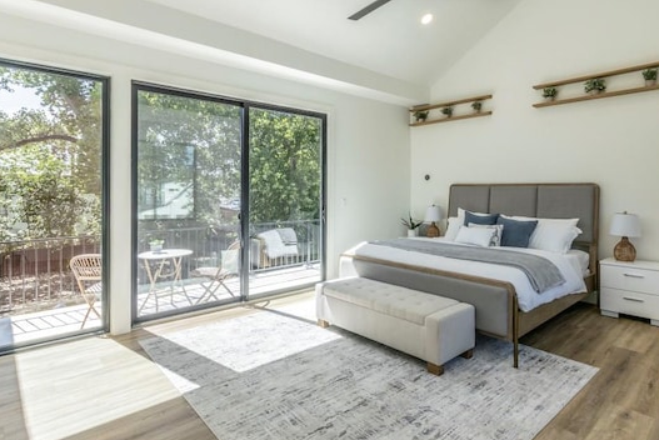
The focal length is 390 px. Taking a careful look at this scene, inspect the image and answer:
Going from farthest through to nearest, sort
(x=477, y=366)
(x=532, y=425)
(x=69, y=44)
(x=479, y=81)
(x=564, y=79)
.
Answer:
(x=479, y=81), (x=564, y=79), (x=69, y=44), (x=477, y=366), (x=532, y=425)

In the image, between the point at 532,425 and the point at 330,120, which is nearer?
the point at 532,425

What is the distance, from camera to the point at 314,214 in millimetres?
5314

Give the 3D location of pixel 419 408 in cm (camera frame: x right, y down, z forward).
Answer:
(55, 115, 234)

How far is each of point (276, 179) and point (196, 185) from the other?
996 millimetres

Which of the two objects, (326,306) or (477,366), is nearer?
(477,366)

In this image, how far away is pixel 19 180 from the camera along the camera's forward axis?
11.2 feet

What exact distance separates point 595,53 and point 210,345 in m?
5.08

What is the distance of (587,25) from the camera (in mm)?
4331

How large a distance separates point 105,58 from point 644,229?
5.56 m

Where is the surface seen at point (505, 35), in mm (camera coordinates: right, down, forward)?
(2337, -2431, 5068)

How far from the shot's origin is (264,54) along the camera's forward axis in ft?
13.7

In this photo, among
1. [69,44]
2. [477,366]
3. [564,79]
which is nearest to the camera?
[477,366]

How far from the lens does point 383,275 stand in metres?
3.91

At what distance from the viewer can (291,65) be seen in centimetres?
440

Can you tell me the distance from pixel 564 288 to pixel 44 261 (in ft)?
15.1

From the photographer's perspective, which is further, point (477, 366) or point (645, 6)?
point (645, 6)

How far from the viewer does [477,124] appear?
542cm

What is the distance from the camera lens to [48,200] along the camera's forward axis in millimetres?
3543

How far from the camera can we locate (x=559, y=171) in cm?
461

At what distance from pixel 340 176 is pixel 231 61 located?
1992 mm

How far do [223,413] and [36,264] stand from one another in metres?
2.36

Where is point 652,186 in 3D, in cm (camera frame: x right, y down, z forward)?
(339, -35, 389)
